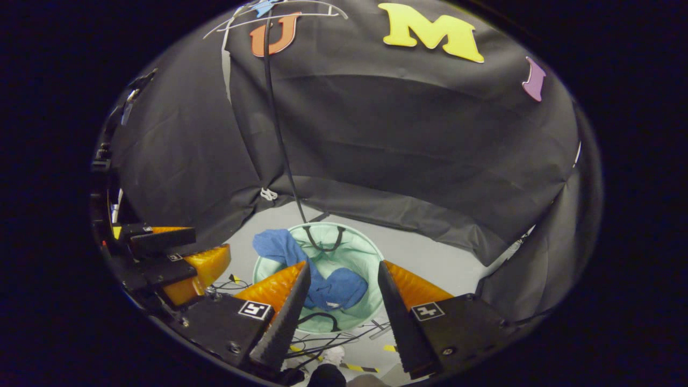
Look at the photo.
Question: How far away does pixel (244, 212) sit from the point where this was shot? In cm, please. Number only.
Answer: 101

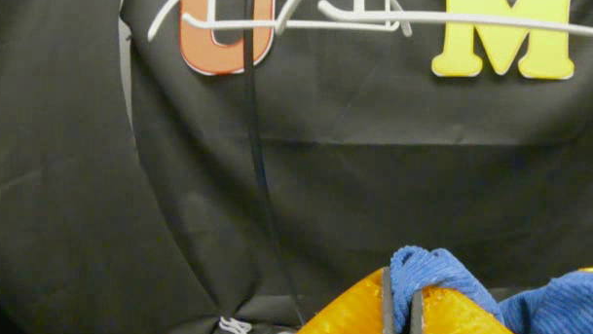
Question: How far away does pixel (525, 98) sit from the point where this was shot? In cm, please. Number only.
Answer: 51

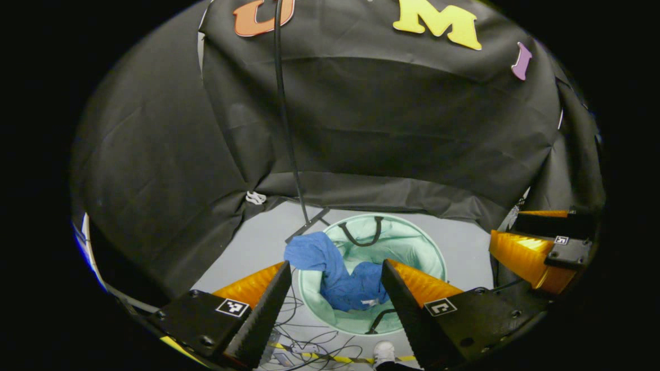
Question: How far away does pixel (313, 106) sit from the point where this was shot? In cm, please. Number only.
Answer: 60

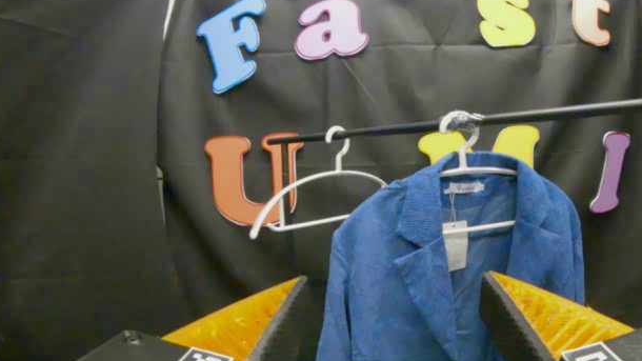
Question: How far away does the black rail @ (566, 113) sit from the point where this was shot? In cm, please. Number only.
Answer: 30

